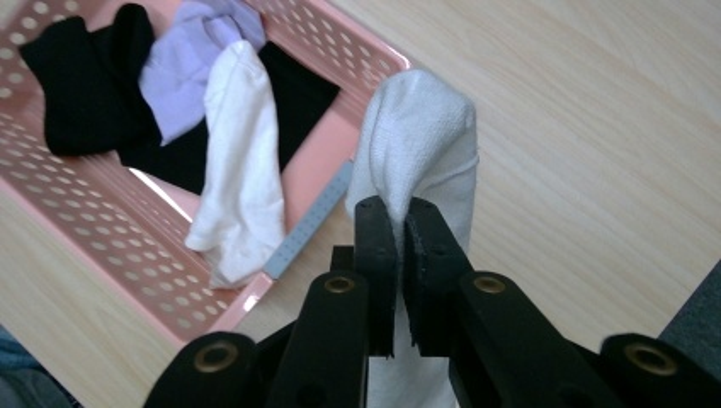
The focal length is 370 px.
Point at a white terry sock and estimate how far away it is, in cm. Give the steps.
Position in the image: (237, 233)
Opposite edges: (234, 43), (234, 286)
Size in pixels = 286 - 43 = 243 px
Real size: about 18.2 cm
Distance = focal length * real size / size in pixels = 370 * 18.2 / 243 = 27.7 cm
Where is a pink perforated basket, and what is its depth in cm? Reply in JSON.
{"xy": [116, 225], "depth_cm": 26.4}
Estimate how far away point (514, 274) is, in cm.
27.3
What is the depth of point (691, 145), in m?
0.267
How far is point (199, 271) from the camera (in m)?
0.284
